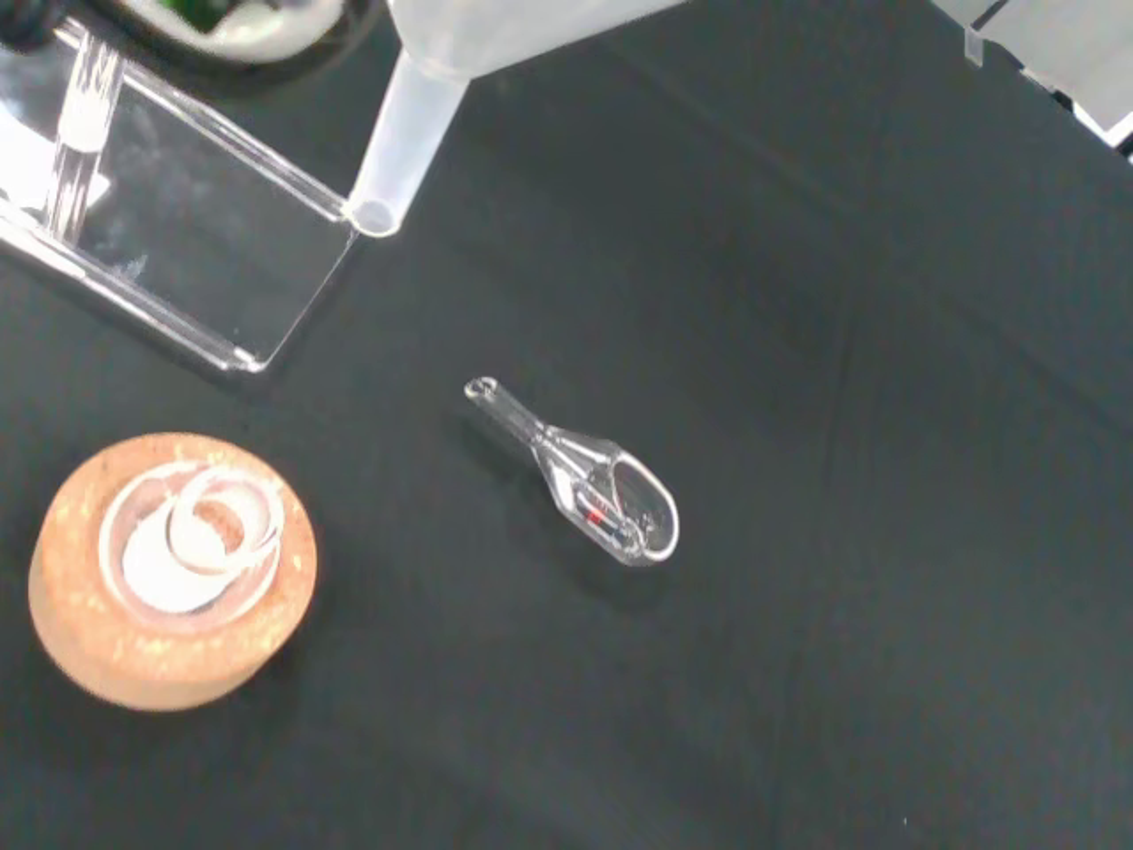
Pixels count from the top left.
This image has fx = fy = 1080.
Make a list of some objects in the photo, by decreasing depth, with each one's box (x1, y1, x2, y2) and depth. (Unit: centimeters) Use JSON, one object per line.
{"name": "clear plastic tray", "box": [0, 21, 358, 372], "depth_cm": 40.8}
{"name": "round wooden holder", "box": [28, 434, 317, 710], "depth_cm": 29.8}

